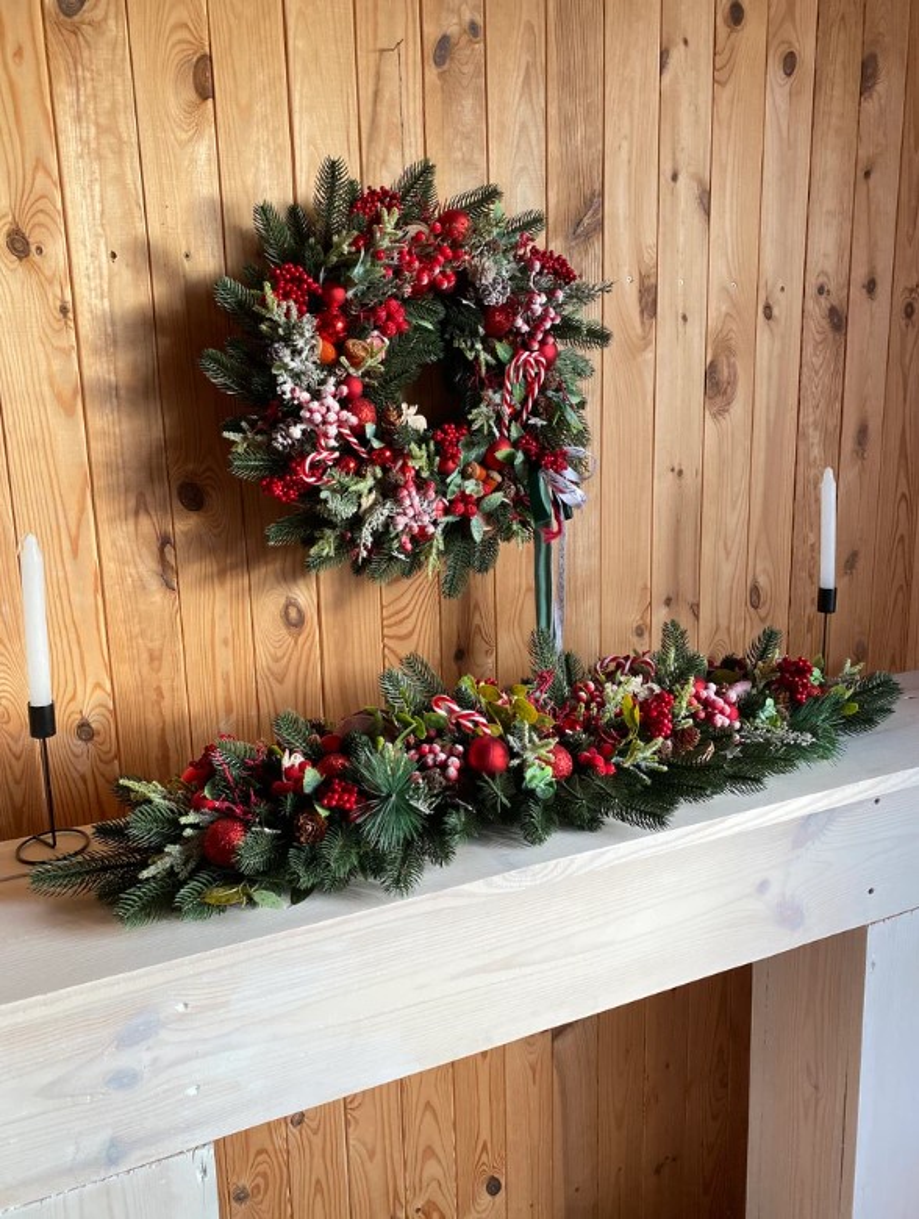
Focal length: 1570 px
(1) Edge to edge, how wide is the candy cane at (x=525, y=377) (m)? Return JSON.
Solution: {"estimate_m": 0.04}
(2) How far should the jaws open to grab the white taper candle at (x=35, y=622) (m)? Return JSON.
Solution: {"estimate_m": 0.02}
